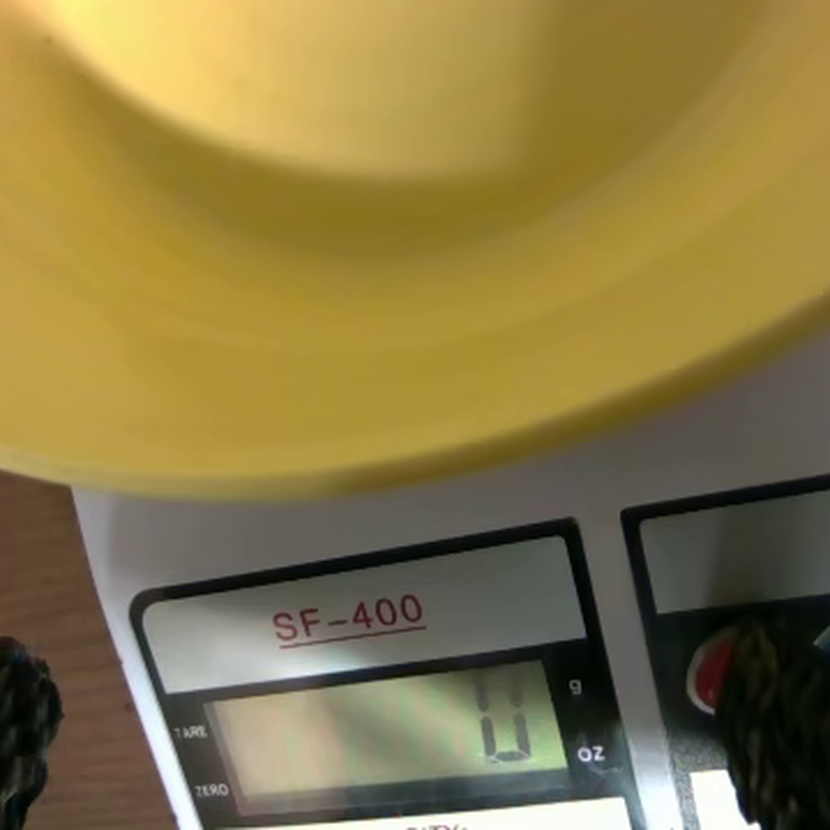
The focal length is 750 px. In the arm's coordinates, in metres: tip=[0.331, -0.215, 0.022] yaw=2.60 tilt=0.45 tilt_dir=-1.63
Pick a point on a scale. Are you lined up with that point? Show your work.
Scale: pixel (333, 519)
Going straight down, the gripper lands at: (396, 651)
Gap right in the picture ≈ -0.009 m
Gap up in the picture ≈ 0.018 m
Picture right, in the arm's axes = (cos(yaw), sin(yaw)) = (cos(2.60), sin(2.60)) = (-0.857, 0.516)
Picture up, in the arm's axes = (-sin(yaw), cos(yaw)) = (-0.516, -0.857)
Move = gap right · picture right + gap up · picture up = -0.009 · (-0.857, 0.516) + 0.018 · (-0.516, -0.857) = (-0.002, -0.020) m
Target = tip + move = (0.331, -0.215) + (-0.002, -0.020) = (0.329, -0.235) m
Length of the move = √((-0.002)² + (-0.020)²) = 0.02010 m
Lined up (within 0.02 m)? 0.02010 ≥ 0.02, so no
